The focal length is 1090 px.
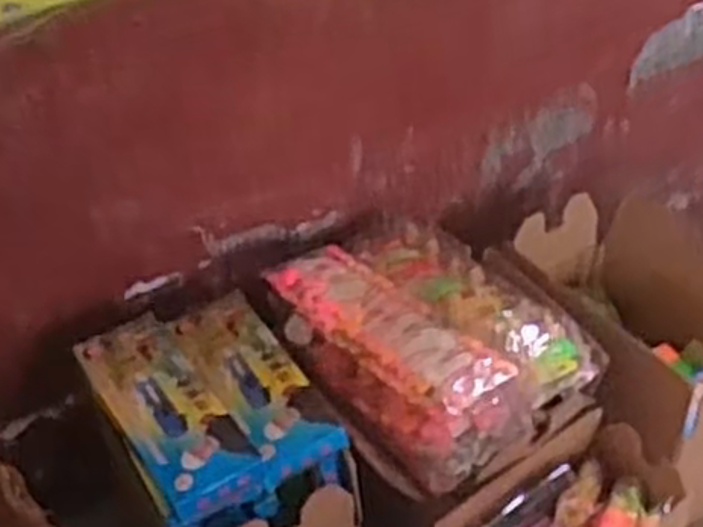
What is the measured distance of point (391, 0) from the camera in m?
0.89

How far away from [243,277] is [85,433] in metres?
0.20

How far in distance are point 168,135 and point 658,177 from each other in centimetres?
70.4

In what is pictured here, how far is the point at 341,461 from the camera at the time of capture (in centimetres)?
80.5

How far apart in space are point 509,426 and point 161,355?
0.27 metres

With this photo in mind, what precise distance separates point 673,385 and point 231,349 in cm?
35.8

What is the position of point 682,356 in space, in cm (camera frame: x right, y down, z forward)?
(31.8, 9.0, 106.1)

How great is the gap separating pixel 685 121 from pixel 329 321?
0.59 metres

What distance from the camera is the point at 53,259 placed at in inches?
33.64

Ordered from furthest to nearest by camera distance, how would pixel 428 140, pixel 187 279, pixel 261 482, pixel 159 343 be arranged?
1. pixel 428 140
2. pixel 187 279
3. pixel 159 343
4. pixel 261 482

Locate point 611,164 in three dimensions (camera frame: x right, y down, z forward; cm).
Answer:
(28.5, -10.9, 121.8)

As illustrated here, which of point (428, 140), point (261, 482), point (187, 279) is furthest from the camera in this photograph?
point (428, 140)

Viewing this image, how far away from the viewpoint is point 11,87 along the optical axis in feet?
2.42

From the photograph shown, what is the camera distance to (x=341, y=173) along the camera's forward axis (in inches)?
38.51

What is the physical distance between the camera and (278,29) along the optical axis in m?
0.83

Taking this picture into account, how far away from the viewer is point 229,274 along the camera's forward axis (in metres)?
0.93

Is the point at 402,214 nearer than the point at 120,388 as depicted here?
No

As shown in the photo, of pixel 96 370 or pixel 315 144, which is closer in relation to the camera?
pixel 96 370

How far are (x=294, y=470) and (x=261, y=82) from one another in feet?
0.98

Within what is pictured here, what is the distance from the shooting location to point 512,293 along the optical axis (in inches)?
36.00

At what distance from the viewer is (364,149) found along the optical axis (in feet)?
3.22

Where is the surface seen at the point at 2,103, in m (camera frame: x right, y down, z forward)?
(-0.238, -0.109, 0.743)
